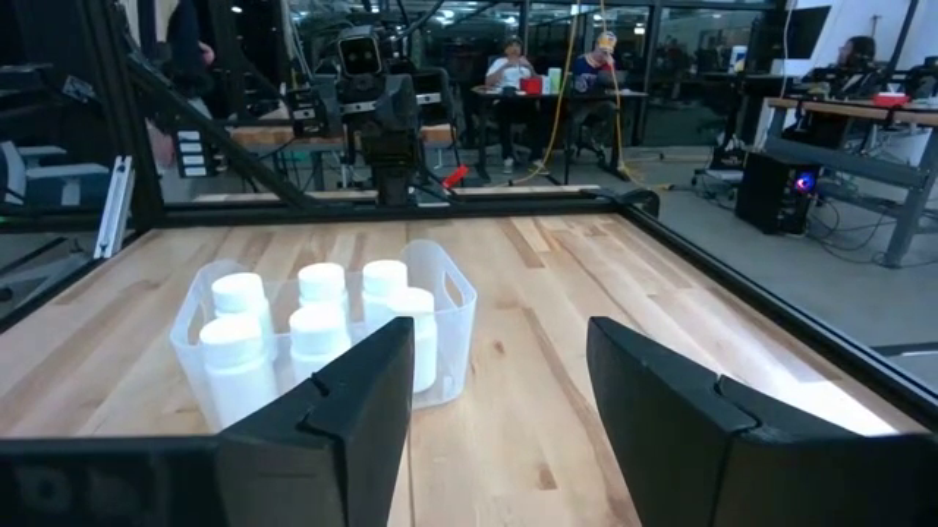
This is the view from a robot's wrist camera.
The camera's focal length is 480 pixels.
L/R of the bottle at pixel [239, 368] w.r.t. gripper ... left
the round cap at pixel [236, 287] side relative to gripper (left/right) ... left
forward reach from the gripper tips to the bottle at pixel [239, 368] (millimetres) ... 146
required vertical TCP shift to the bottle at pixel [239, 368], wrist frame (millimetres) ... down by 102
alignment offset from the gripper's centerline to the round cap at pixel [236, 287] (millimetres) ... left by 152 / down by 61
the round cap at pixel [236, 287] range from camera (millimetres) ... 293
